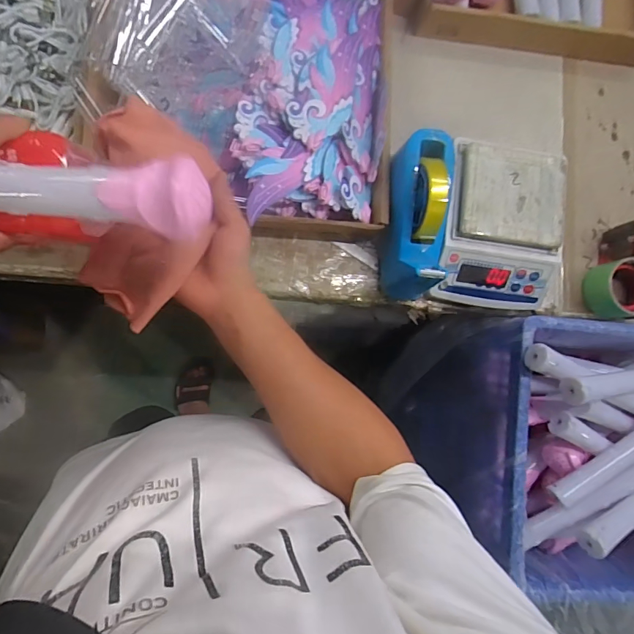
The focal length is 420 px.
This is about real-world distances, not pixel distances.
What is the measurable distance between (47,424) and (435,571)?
123.4 cm

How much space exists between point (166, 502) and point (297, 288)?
0.345 m

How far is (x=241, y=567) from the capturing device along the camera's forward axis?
0.226m

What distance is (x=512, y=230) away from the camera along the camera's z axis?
0.554 metres

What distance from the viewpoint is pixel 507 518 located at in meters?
0.528

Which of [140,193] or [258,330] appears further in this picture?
[258,330]

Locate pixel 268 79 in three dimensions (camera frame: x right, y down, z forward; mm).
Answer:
(-61, -297, 519)

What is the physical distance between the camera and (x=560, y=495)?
1.748 feet

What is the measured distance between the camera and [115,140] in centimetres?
35.2

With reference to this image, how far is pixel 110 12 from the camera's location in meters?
0.489

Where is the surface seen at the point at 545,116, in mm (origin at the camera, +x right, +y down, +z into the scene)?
(376, -330, 686)

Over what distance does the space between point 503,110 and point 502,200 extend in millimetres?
234

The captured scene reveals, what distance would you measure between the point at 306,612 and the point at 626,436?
55.2 cm

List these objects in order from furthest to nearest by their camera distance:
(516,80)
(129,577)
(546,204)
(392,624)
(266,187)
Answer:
(516,80)
(546,204)
(266,187)
(129,577)
(392,624)

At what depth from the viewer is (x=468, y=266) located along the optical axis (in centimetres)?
57.4

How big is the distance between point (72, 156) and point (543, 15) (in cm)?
71.9

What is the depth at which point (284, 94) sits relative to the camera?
0.524 metres

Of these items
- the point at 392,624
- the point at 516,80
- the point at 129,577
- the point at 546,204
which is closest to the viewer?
the point at 392,624

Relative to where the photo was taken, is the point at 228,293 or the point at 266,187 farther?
the point at 266,187

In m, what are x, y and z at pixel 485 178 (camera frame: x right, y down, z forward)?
(0.223, -0.184, 0.553)

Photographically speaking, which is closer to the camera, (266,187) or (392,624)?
(392,624)

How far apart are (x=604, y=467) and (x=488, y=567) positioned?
0.388 m

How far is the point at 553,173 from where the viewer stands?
1.891ft
